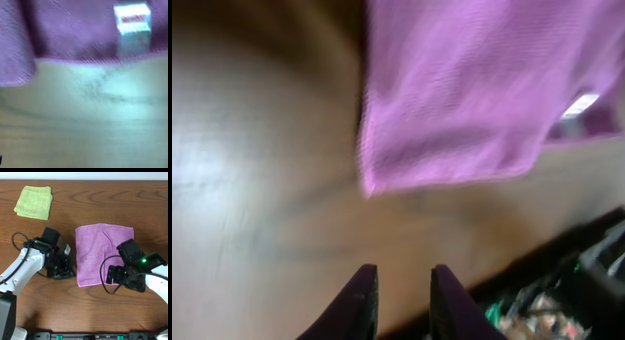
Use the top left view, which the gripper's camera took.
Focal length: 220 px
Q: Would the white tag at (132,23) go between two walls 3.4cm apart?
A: yes
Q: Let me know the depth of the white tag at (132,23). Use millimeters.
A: Looks like 144mm.
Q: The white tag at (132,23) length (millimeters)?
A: It comes to about 36mm.
